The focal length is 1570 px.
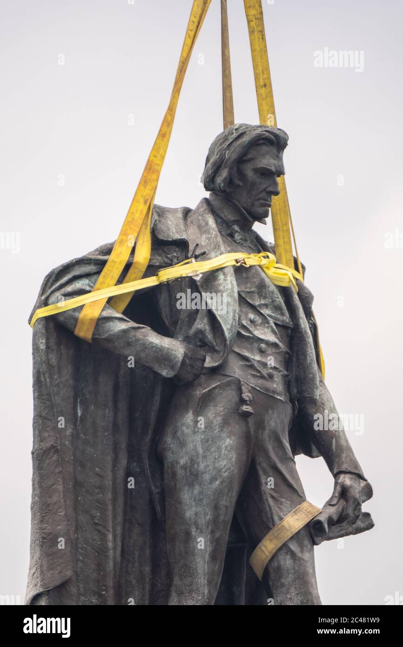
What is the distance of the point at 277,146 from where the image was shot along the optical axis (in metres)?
12.7

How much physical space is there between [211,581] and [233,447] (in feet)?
3.35

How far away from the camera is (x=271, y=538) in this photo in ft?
39.3

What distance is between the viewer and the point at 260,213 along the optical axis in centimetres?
1286

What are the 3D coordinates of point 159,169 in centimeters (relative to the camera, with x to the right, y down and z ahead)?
(-35, -126, 1284)

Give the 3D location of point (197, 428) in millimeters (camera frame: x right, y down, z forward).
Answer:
(-30, 804, 12000)

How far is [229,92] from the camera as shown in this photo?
46.5ft

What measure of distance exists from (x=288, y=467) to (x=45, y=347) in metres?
2.12

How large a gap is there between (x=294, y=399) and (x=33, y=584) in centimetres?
257

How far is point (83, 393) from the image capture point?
12.4 m

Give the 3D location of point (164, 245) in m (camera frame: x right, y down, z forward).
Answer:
(-0.30, -0.63, 12.65)

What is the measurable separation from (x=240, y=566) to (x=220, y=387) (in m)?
1.60

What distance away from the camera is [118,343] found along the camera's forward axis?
472 inches

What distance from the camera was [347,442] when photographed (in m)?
12.6

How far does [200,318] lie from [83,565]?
2.13 metres

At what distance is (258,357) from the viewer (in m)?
12.3

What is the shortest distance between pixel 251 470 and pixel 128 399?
46.2 inches

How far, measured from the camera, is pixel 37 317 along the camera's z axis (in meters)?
12.2
